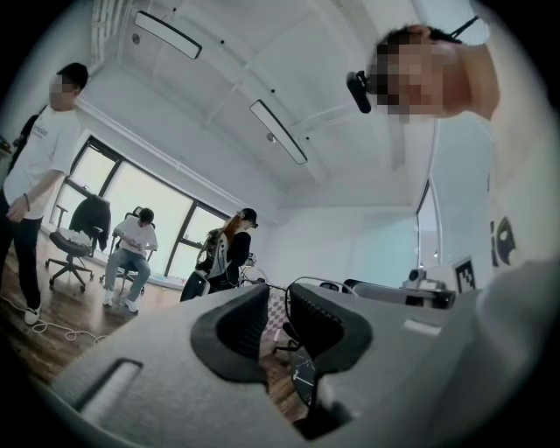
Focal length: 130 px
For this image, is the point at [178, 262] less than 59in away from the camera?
No.
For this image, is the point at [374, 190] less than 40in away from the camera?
No.
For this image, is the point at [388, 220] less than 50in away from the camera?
No.
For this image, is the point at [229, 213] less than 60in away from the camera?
No.
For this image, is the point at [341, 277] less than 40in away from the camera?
No.
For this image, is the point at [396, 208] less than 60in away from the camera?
No.
